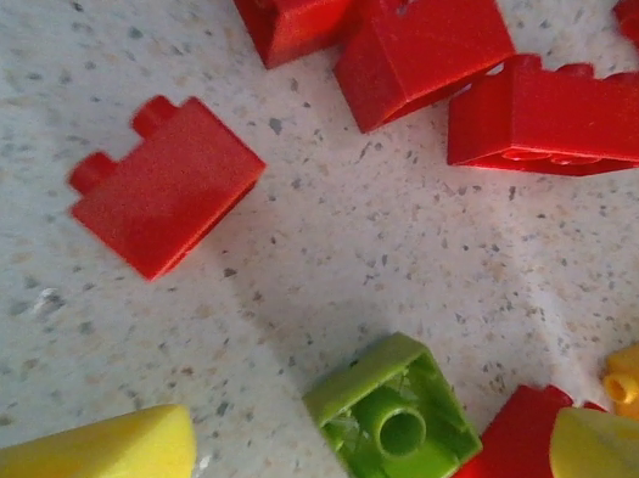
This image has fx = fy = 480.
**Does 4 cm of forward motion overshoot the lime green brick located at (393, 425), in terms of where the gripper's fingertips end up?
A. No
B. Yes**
B. Yes

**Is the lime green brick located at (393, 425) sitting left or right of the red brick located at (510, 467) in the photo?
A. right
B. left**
B. left

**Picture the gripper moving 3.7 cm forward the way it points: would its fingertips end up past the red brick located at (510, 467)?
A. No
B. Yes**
B. Yes

